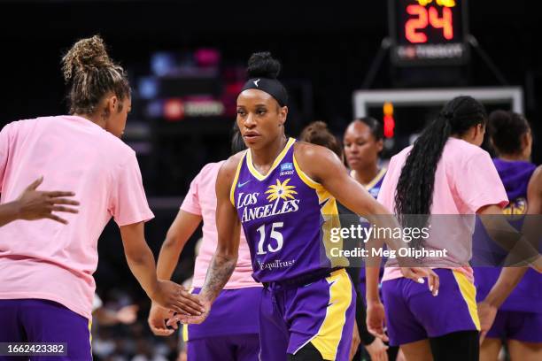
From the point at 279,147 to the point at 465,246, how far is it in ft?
4.80

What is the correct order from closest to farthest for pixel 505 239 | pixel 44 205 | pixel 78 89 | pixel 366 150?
pixel 44 205 < pixel 78 89 < pixel 505 239 < pixel 366 150

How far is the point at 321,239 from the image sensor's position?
29.1ft

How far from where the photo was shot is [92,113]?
8.47m

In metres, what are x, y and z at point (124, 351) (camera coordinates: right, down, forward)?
(-2.11, 2.47, 25.62)

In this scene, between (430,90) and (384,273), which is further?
(430,90)

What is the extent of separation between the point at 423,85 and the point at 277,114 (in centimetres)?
1152

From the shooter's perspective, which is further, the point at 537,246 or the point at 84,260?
the point at 537,246

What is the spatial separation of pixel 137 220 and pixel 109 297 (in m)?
21.2

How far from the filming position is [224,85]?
1144 inches

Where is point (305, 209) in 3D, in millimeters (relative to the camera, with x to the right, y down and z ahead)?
(174, 144, 8883)

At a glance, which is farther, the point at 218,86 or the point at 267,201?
the point at 218,86

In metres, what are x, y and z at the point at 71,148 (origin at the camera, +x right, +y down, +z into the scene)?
(-0.89, -0.14, 7.95)

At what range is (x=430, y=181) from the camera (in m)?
10.1

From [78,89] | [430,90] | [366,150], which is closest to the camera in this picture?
[78,89]

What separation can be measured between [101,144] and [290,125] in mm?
22174

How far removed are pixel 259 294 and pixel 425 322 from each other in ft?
3.26

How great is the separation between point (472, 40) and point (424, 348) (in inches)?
440

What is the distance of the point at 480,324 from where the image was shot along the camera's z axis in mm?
10523

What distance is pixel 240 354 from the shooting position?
10.3m

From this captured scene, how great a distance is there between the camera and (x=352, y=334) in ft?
29.2

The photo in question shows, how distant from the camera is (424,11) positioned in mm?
19437

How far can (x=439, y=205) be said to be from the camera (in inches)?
398
